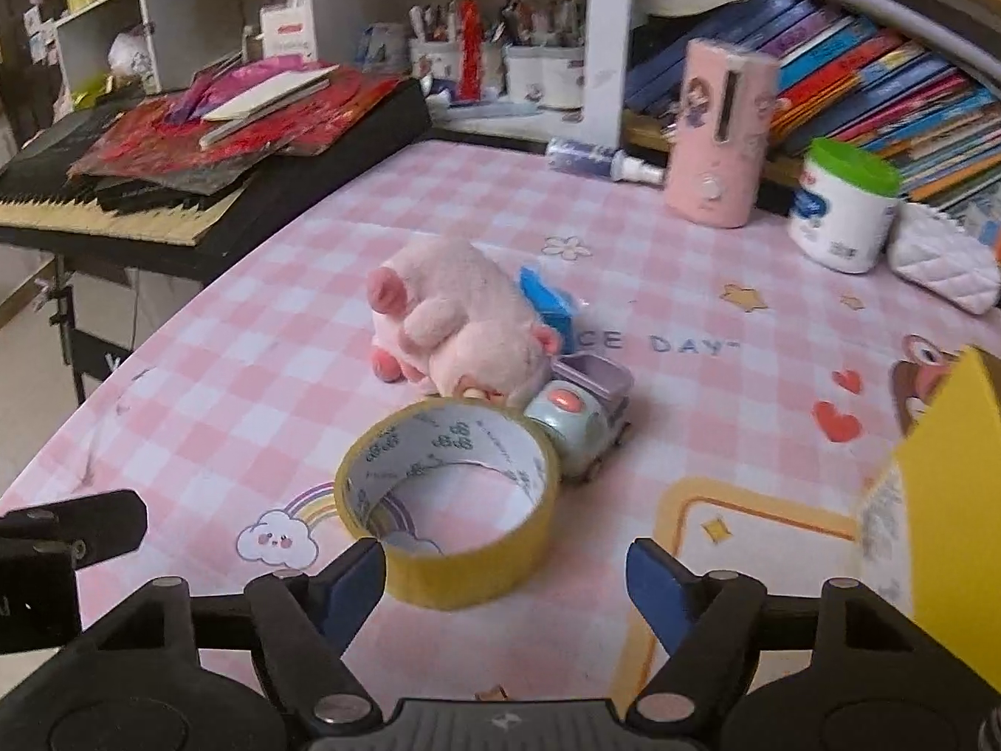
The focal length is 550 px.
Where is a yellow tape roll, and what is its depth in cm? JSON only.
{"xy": [448, 499], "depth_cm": 26.5}
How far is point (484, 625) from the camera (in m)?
0.221
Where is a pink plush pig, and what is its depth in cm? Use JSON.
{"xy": [448, 317], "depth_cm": 26.1}
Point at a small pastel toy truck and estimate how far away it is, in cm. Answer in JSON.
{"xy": [586, 413], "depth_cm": 25.1}
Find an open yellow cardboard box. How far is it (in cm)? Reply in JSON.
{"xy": [966, 518], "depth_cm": 14.6}
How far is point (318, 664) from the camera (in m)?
0.065
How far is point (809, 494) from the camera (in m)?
0.265
